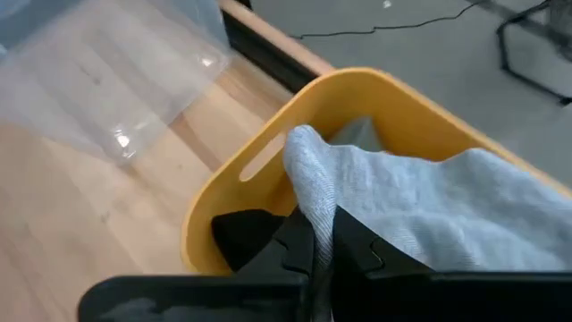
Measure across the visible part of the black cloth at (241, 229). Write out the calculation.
Actual size: about 3.1 cm
Edge pixels: (219, 250), (264, 210)
Size in the image = sqrt((264 - 219)^2 + (250 - 210)^2) = 60 px
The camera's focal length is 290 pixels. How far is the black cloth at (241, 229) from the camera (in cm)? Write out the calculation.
Distance from the camera = focal length * actual size / size in the image = 290 * 3.1 / 60 = 15.0 cm
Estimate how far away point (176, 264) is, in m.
0.210
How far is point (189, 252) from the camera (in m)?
0.132
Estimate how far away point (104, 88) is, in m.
0.274
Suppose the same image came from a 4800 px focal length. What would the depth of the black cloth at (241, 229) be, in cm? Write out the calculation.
Distance from the camera = focal length * actual size / size in the image = 4800 * 3.1 / 60 = 248.0 cm
